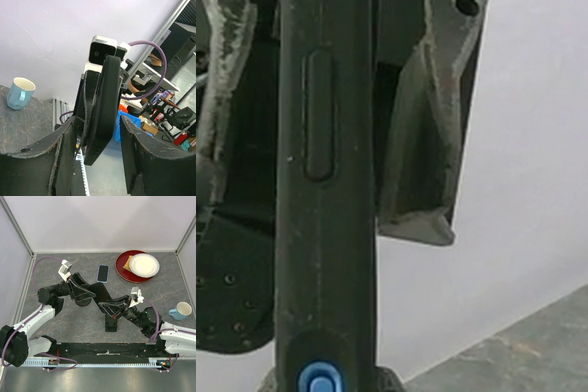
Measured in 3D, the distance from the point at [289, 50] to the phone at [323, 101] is 0.3 inches.
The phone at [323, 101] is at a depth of 3.8 inches.
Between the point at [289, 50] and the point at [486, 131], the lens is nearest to the point at [289, 50].
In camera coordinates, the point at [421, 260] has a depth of 32.3 inches.
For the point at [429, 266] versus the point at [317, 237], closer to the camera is the point at [317, 237].
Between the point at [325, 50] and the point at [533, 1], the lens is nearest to the point at [325, 50].
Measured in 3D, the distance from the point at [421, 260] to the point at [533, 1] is 11.3 inches.
